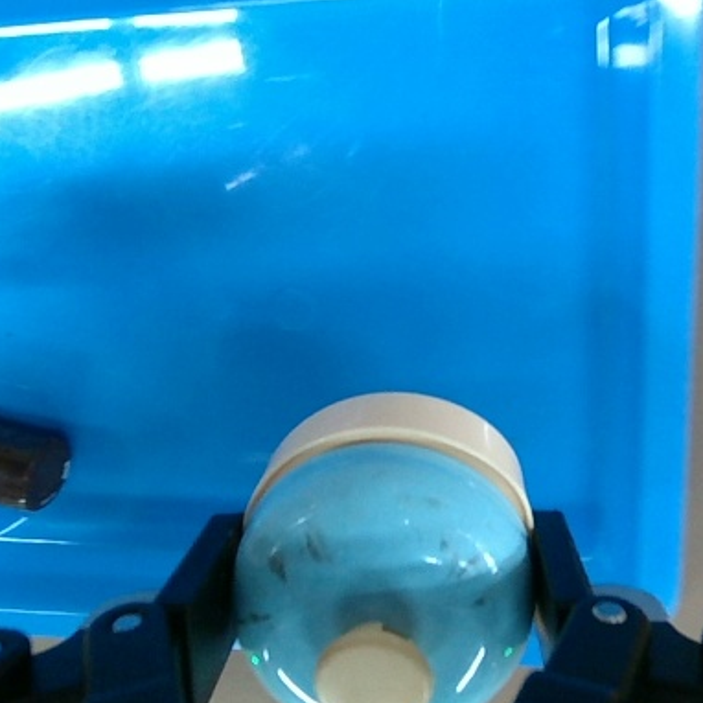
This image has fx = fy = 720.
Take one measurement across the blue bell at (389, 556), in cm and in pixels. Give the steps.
True size ≈ 5.5 cm
Edges: (236, 556), (530, 556)
Size in pixels = 530 − 236 = 294 px
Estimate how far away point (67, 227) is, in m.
0.268
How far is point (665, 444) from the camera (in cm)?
22.7
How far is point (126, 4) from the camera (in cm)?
23.9
